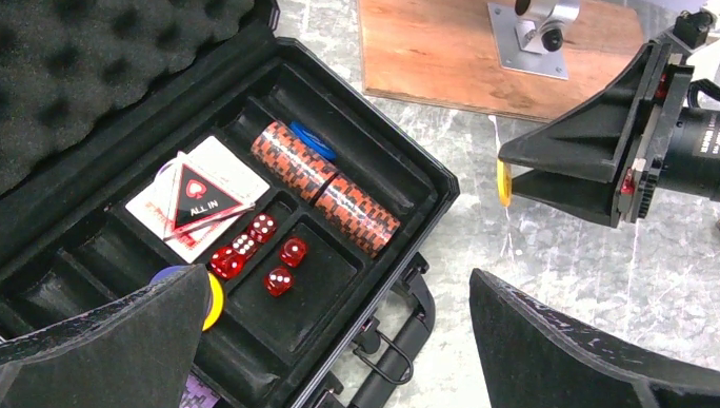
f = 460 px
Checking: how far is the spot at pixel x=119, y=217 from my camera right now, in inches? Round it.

13in

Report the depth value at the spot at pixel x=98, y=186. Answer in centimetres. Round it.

32cm

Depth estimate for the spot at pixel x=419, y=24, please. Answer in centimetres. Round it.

53cm

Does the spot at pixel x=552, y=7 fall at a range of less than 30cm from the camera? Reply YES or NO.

NO

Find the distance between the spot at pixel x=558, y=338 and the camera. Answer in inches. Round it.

3in

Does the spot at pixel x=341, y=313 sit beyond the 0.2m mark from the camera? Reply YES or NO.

YES

